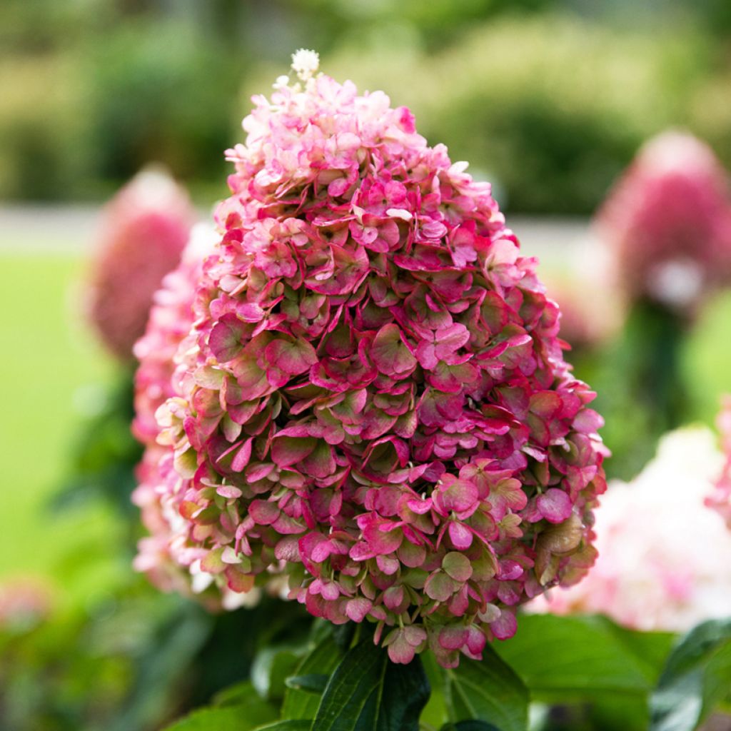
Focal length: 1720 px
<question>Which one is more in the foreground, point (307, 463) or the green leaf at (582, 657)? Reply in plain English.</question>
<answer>Point (307, 463) is in front.</answer>
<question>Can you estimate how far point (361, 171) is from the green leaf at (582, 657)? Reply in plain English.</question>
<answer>Roughly 9.3 inches in a straight line.</answer>
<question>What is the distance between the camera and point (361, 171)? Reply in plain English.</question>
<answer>24.7 inches from the camera.</answer>
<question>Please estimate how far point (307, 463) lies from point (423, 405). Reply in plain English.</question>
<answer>About 1.8 inches.</answer>
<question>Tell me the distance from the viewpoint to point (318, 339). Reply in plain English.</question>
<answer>Estimated at 24.2 inches.</answer>
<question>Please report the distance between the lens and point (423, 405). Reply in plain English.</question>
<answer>The depth is 24.0 inches.</answer>
